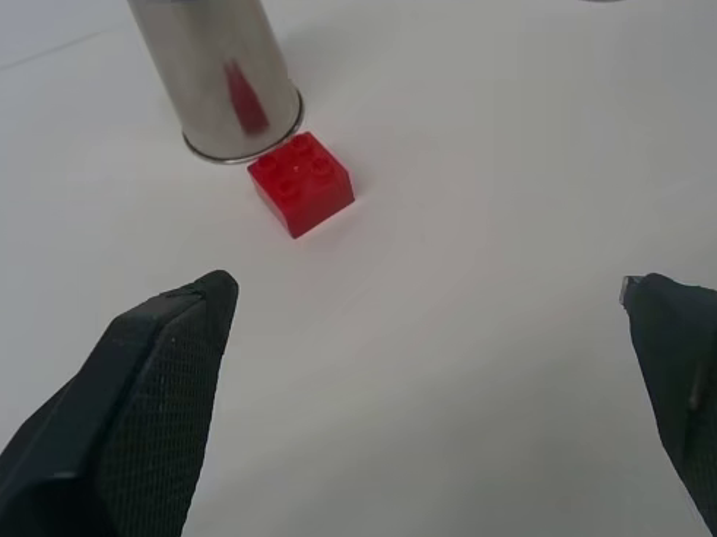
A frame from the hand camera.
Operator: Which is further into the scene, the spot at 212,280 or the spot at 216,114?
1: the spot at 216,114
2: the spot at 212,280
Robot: 1
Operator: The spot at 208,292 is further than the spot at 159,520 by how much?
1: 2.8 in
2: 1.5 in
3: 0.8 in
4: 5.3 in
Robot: 3
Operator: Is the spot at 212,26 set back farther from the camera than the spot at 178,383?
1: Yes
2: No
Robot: 1
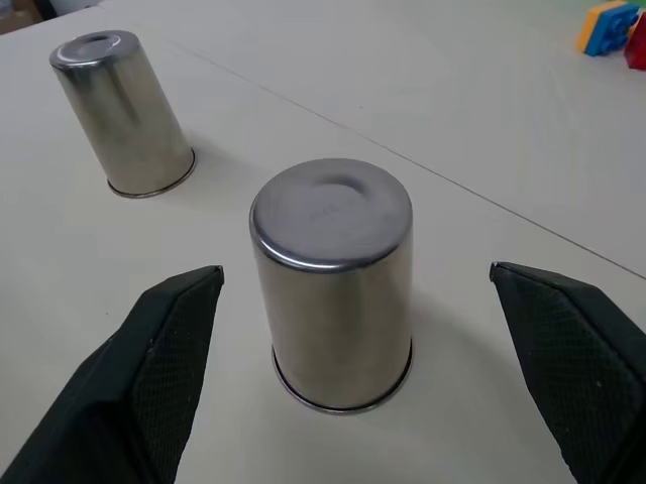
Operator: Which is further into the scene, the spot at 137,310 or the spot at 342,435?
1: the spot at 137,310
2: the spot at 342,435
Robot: 2
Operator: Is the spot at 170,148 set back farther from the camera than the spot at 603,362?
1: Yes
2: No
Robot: 1
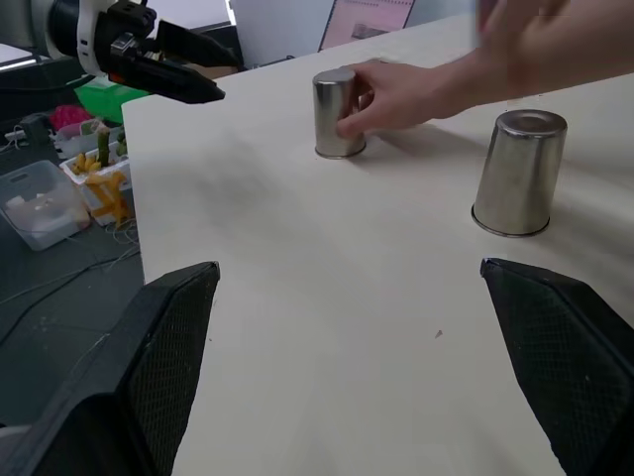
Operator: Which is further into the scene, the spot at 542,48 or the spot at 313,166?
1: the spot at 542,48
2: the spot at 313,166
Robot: 2
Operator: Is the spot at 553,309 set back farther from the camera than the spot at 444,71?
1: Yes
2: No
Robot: 2
